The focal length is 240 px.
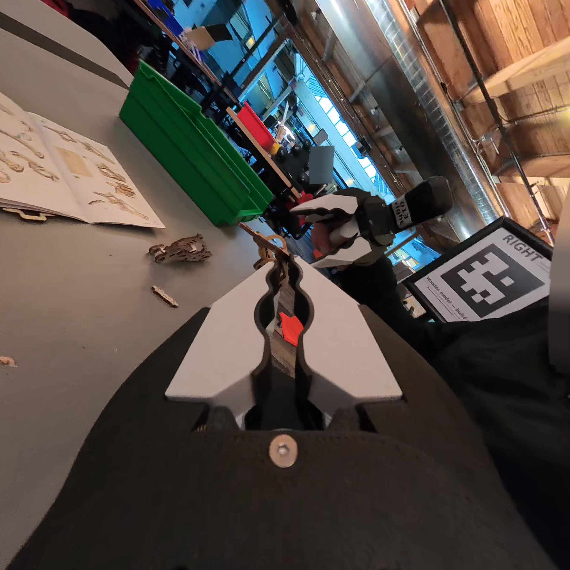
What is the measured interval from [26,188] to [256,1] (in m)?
7.492

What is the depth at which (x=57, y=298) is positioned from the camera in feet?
0.592

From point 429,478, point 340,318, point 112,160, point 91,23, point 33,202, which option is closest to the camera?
point 429,478

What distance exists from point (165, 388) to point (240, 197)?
430 mm

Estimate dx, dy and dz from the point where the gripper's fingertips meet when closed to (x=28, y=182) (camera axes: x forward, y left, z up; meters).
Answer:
(0.056, 0.223, 0.073)

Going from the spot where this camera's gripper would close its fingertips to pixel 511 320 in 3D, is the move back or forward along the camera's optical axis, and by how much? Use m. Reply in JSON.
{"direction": "forward", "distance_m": 0.197}

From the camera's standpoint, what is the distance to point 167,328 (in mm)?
241

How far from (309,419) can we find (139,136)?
574 millimetres

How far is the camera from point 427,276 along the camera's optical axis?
0.724 meters

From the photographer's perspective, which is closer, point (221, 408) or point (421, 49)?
point (221, 408)

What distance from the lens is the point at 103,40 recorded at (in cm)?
200.5

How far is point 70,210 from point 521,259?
2.935ft

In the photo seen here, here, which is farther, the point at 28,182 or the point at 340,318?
the point at 28,182

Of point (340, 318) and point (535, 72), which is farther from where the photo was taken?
point (535, 72)

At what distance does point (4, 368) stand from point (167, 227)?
0.822 feet

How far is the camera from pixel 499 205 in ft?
12.070

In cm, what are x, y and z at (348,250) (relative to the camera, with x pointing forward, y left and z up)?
(30.3, -8.1, 4.4)

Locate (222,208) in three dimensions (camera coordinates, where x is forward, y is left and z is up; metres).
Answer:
(0.464, 0.121, 0.149)

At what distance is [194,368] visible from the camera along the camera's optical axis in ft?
0.231

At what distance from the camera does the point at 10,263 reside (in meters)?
0.171

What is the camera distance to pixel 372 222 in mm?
329

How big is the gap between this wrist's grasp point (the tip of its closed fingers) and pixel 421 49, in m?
4.332

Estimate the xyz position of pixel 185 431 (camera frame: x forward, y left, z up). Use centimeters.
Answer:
(5.6, 2.3, -3.4)

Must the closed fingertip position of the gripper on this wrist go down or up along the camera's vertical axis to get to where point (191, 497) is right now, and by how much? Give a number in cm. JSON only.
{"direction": "down", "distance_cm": 5.4}

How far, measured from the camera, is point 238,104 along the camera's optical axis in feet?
15.500

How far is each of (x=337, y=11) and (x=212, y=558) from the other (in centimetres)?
498.7

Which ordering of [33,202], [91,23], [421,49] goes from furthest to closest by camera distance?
[421,49] > [91,23] > [33,202]
